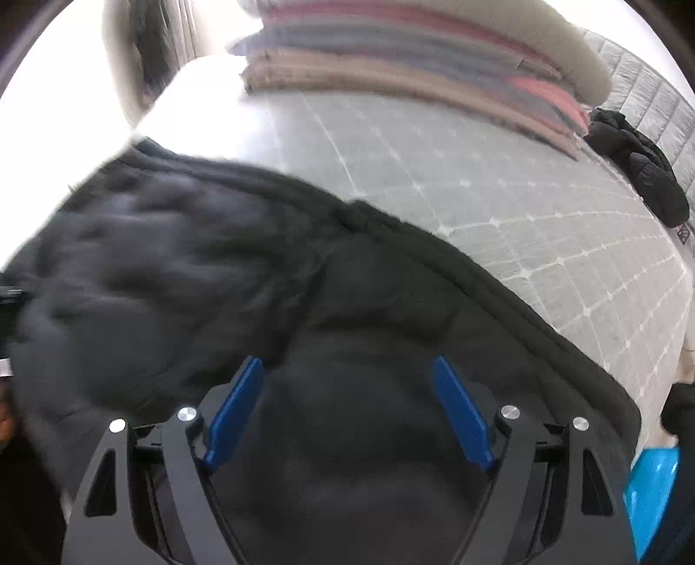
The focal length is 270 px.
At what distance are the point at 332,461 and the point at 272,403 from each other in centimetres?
6.4

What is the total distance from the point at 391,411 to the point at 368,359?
1.88 inches

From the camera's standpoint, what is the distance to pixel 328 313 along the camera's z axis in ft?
0.77

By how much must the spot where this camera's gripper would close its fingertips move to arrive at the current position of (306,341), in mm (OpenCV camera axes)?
(-32, 9, 92)

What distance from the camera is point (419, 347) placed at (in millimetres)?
223

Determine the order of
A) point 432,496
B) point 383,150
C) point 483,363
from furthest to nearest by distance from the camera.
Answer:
1. point 383,150
2. point 483,363
3. point 432,496

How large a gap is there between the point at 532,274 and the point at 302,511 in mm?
372

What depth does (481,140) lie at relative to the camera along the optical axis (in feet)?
1.50

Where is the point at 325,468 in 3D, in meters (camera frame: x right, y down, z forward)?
(-0.013, 0.131, 0.162)

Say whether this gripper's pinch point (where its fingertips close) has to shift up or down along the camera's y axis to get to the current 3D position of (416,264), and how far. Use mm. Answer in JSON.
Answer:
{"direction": "up", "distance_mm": 59}

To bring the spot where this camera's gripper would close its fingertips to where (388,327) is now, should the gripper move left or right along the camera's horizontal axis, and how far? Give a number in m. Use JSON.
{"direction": "right", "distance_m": 0.039}

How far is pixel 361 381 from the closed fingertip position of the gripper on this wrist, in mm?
85

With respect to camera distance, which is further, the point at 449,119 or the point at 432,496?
the point at 449,119

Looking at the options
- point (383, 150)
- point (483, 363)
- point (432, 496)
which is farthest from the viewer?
point (383, 150)

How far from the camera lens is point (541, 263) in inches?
12.22

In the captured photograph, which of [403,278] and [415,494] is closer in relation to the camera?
[415,494]

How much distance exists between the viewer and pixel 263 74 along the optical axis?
44.3 centimetres

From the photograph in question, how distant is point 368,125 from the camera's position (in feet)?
1.51

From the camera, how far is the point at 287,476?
15.6 centimetres

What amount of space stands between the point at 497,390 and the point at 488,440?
17.4cm

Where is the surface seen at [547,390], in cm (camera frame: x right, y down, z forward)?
(20.6, 10.4, 19.8)

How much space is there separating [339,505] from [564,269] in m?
0.42

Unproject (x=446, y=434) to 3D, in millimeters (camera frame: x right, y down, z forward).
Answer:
(82, 116, 178)

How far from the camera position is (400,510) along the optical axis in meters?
0.14

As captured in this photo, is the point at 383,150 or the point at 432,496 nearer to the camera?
the point at 432,496

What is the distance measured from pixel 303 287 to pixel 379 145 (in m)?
0.33

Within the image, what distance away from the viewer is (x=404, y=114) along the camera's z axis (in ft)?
1.49
